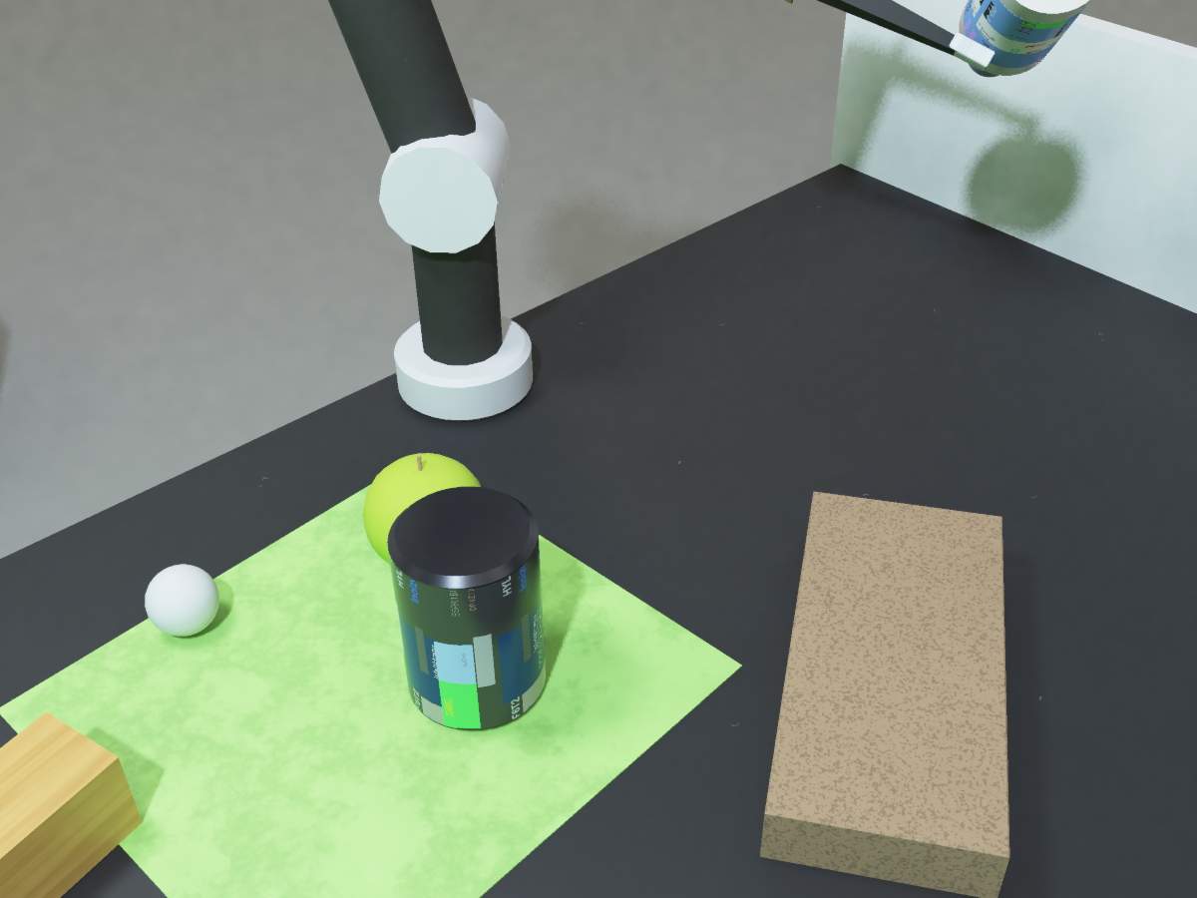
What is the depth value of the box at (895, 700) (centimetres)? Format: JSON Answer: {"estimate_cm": 65.3}
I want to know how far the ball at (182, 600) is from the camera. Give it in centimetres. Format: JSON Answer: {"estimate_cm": 71.5}
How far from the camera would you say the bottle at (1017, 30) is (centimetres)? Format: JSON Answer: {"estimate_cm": 70.4}
